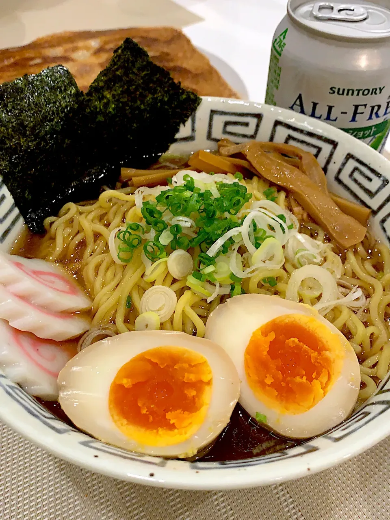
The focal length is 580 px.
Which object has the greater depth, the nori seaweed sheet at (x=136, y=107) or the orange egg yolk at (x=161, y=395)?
The nori seaweed sheet
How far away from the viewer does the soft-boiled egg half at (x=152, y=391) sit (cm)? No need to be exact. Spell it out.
Seventeen centimetres
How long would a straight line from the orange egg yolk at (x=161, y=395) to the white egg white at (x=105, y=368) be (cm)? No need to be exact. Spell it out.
Two centimetres
